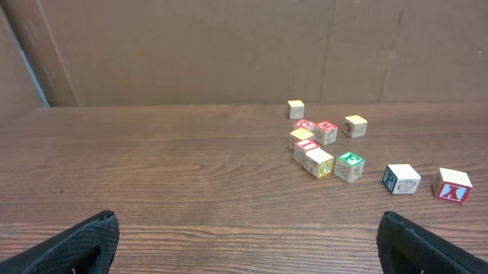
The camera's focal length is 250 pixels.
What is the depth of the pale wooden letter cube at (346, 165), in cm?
35.3
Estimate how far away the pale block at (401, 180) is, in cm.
33.6
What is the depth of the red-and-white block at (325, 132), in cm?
46.7
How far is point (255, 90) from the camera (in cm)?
61.4
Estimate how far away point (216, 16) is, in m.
0.532
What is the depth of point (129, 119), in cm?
56.6
